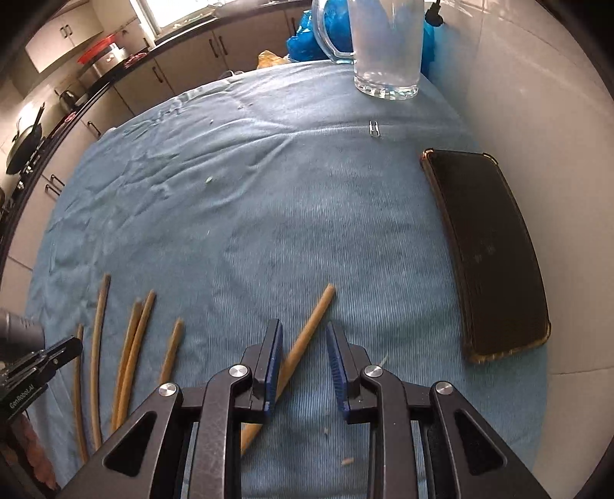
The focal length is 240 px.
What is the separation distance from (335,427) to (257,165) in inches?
7.71

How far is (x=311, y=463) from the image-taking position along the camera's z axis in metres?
0.10

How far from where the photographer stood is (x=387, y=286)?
0.13 meters

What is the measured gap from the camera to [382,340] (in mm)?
121

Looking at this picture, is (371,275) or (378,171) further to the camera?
(378,171)

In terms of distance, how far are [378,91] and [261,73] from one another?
0.19 m

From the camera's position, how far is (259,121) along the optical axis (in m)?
0.21

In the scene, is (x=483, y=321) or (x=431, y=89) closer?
(x=483, y=321)

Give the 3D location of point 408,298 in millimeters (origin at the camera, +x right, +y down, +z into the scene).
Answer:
(61, 19, 127)

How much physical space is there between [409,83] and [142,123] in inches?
15.97

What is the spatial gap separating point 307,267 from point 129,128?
0.43 meters

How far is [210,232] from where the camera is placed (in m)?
0.16

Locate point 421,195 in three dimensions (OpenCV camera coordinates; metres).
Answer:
(0.086, -0.050, 0.150)

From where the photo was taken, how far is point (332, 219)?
0.499 ft

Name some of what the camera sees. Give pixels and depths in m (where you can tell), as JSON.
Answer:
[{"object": "glass mug", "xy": [383, 42]}, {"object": "dark phone-like slab", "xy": [487, 250], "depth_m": 0.120}, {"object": "slanted chopstick", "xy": [302, 341], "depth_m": 0.124}, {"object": "blue cloth", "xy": [268, 214], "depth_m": 0.161}]

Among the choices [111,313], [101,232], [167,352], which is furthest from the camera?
[101,232]

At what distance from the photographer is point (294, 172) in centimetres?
17.2

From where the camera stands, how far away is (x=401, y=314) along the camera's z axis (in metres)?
0.12
